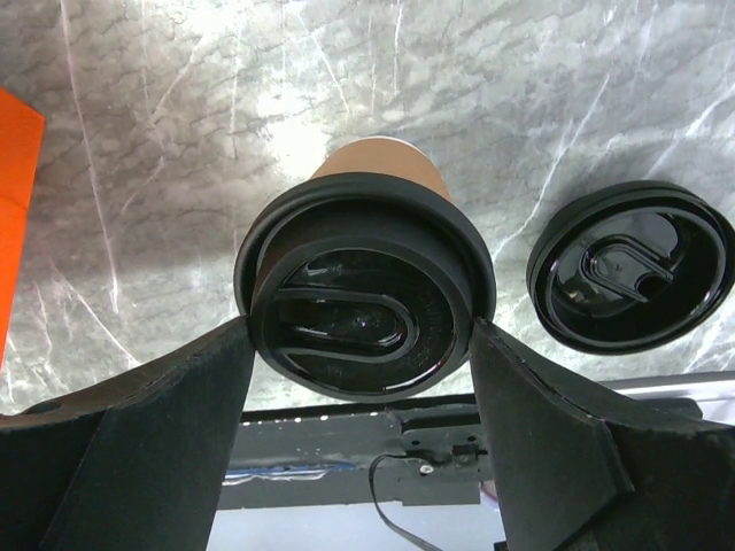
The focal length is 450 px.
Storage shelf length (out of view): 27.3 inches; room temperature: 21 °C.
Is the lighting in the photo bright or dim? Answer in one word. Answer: Bright
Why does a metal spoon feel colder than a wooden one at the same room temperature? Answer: Metal conducts heat away from your hand faster than wood does.
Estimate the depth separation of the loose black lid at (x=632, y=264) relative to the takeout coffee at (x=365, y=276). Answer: roughly 8.6 cm
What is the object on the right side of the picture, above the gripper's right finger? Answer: A black plastic lid
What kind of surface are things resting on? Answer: A grey marble-patterned surface
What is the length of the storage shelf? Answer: The storage shelf is 27.3 inches long.
